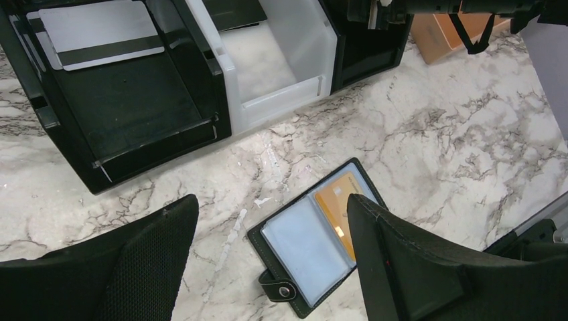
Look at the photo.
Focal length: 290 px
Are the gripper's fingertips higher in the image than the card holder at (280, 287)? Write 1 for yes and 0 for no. 1
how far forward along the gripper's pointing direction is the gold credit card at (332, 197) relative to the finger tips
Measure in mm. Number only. 95
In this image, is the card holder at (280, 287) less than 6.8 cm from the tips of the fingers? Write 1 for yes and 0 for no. 0
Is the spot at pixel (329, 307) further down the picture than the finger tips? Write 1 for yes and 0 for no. 1
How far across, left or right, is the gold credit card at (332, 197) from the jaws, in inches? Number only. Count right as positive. 2.3
